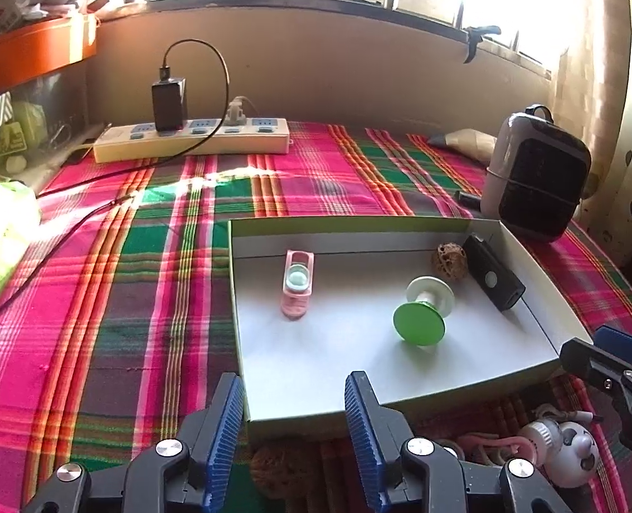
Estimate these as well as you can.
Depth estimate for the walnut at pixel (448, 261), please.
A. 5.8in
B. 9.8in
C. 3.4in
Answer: B. 9.8in
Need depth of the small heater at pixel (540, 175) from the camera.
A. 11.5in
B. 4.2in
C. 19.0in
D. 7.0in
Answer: A. 11.5in
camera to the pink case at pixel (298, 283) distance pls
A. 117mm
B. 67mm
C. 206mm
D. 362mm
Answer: C. 206mm
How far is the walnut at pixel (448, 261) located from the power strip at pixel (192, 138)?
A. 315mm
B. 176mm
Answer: A. 315mm
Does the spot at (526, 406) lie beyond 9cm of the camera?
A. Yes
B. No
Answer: A. Yes
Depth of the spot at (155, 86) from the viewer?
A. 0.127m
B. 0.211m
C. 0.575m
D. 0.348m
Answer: D. 0.348m
